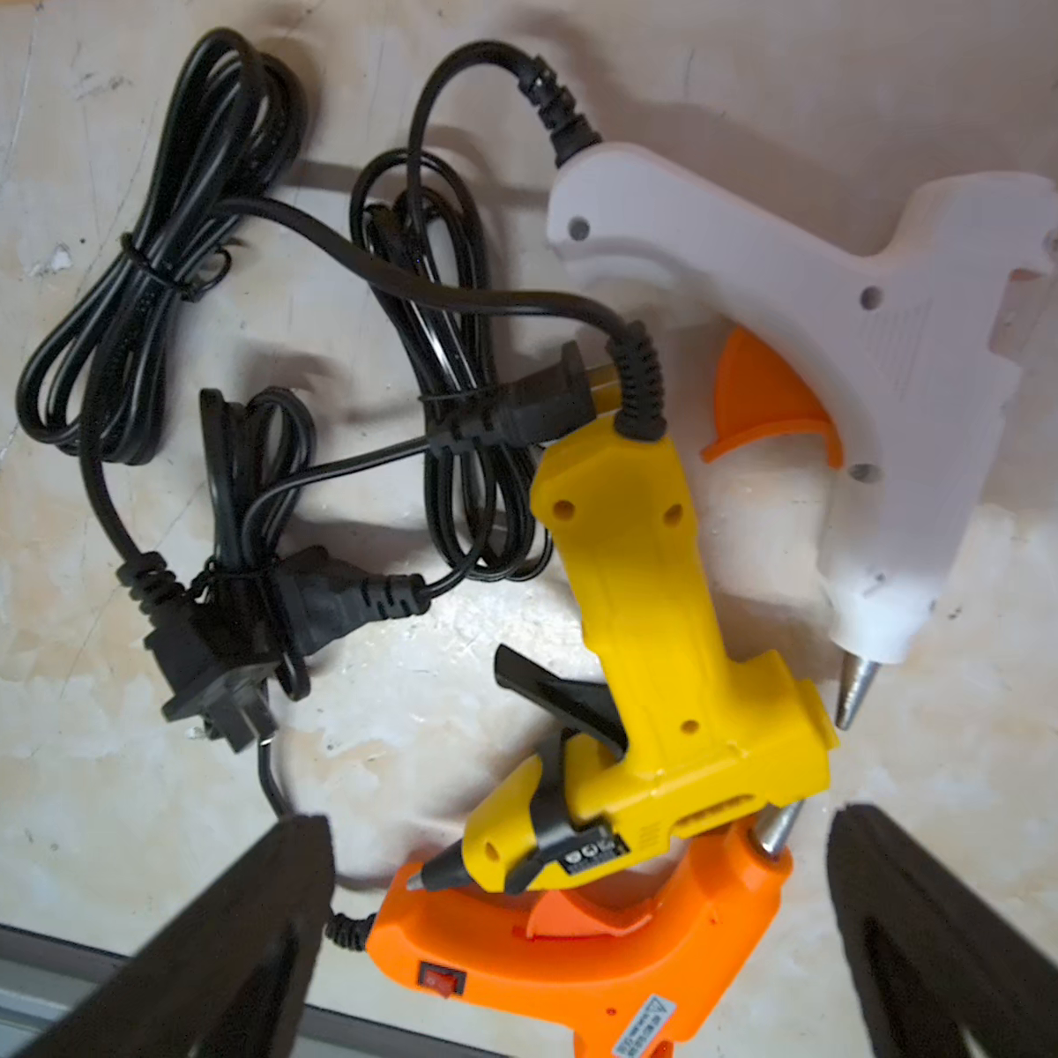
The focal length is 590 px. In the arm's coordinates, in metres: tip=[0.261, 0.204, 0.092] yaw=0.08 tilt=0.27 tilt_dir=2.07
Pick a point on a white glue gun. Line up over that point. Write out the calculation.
White glue gun: at (882, 324)
Going straight down, the gripper lands at: (599, 689)
Error right in the image ~ 0.061 m
Error up in the image ~ 0.081 m
Image right, in the arm's axes = (cos(yaw), sin(yaw)) = (cos(0.08), sin(0.08)) = (0.997, 0.080)
Image up, in the arm's axes = (-sin(yaw), cos(yaw)) = (-0.080, 0.997)
Move = error right * image right + error up * image up = 0.061 * (0.997, 0.080) + 0.081 * (-0.080, 0.997) = (0.054, 0.086) m
Target = tip + move = (0.261, 0.204) + (0.054, 0.086) = (0.315, 0.290) m
Distance to move = sqrt(0.054**2 + 0.086**2) = 0.102 m
Lined up to begin with (within 0.02 m)? 0.102 >= 0.02, so no
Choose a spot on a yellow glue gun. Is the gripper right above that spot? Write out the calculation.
Yellow glue gun: at (705, 736)
Going straight down, the gripper lands at: (599, 689)
Error right in the image ~ 0.027 m
Error up in the image ~ -0.012 m
Image right, in the arm's axes = (cos(yaw), sin(yaw)) = (cos(0.08), sin(0.08)) = (0.997, 0.080)
Image up, in the arm's axes = (-sin(yaw), cos(yaw)) = (-0.080, 0.997)
Move = error right * image right + error up * image up = 0.027 * (0.997, 0.080) + (-0.012) * (-0.080, 0.997) = (0.028, -0.010) m
Target = tip + move = (0.261, 0.204) + (0.028, -0.010) = (0.289, 0.194) m
Distance to move = sqrt(0.028**2 + (-0.010)**2) = 0.030 m
Lined up (within 0.02 m)? 0.030 >= 0.02, so no
